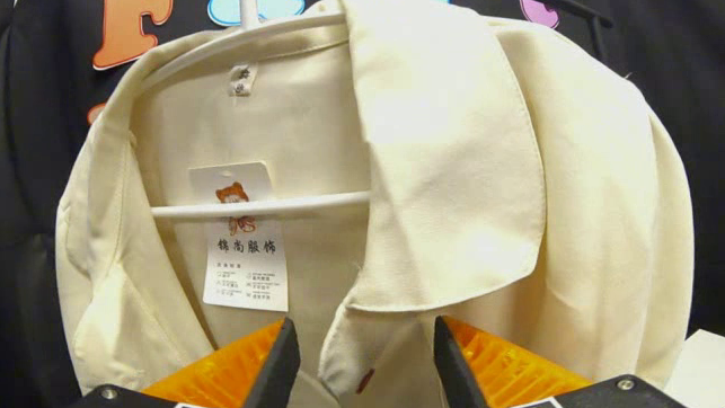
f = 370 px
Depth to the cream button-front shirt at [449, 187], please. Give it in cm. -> roughly 11.8 centimetres
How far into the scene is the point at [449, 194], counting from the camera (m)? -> roughly 0.118 metres
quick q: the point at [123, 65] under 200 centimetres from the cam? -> yes
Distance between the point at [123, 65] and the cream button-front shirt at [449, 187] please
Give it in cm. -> roughly 95.9 centimetres
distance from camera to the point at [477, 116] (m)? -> roughly 0.122 metres
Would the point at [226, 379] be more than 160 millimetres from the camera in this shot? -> no
